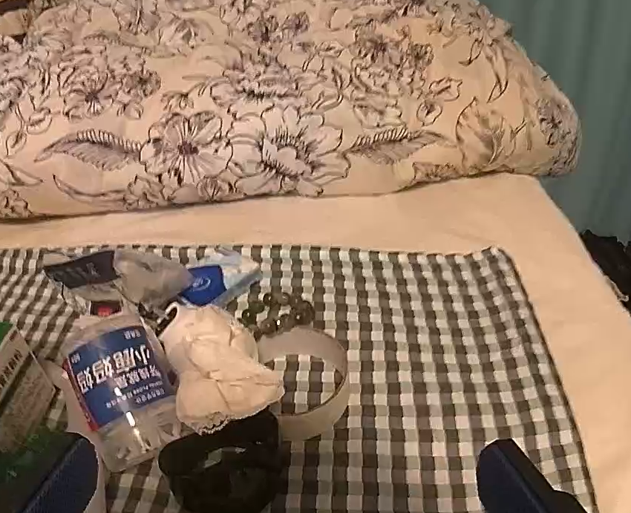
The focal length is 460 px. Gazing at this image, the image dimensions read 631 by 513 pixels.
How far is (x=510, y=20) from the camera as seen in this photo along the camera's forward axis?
1043 mm

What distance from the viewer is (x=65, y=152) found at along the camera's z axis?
46.6cm

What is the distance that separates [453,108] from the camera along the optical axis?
1.763 ft

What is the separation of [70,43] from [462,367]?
2.047 ft

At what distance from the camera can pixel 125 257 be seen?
1.009ft

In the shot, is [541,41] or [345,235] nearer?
[345,235]

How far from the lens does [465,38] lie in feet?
1.905

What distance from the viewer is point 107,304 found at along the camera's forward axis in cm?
34.8

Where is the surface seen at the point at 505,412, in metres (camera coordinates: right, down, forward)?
(0.137, 0.107, 0.293)

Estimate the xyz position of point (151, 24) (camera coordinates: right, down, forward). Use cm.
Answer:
(-24.0, -35.8, 59.9)

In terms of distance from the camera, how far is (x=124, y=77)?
495 millimetres

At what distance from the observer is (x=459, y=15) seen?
0.613 meters

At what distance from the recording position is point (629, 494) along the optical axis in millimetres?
230

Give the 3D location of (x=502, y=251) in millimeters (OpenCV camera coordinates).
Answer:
(182, -8, 421)

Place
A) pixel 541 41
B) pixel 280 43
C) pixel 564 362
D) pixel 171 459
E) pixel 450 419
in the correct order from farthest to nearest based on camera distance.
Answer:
pixel 541 41 → pixel 280 43 → pixel 564 362 → pixel 450 419 → pixel 171 459

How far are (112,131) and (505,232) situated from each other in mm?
458

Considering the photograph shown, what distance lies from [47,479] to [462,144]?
1.793 feet

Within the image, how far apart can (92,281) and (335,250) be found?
0.223 m

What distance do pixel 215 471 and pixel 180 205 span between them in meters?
0.366

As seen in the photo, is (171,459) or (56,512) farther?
(171,459)

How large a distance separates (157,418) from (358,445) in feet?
0.423

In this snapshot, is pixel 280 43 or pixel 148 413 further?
pixel 280 43

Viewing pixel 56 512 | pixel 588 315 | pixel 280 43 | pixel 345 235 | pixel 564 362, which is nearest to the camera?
pixel 56 512
